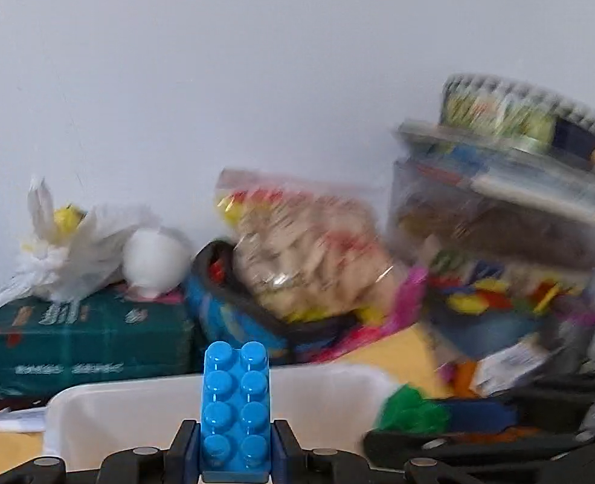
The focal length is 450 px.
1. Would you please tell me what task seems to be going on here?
The gripper seems to be moving a toy brick, perhaps to or from the white bin.
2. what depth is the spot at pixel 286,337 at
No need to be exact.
Roughly 56 cm.
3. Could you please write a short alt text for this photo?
A gripper holds a blue studded toy brick in front of a white bin, with assorted bags and boxes cluttered against a pale wall.
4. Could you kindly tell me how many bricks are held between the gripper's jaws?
Just one.
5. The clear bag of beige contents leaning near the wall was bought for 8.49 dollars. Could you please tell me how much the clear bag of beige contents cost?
The clear bag of beige contents cost 8.49 dollars.
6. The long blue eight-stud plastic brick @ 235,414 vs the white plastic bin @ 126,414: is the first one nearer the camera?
Yep.
